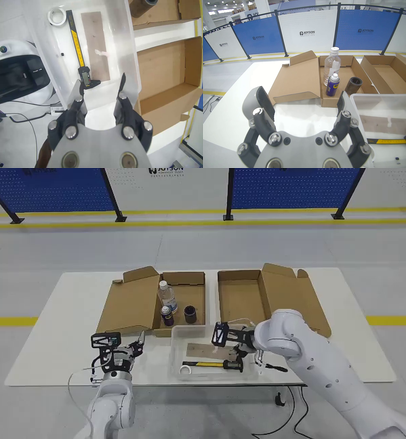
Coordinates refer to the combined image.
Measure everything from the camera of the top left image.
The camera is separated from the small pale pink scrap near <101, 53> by 248 mm.
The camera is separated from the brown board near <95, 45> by 238 mm.
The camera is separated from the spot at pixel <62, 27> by 209 mm.
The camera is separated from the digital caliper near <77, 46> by 223 mm.
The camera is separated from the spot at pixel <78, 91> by 97 mm.
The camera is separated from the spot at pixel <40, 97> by 627 mm.
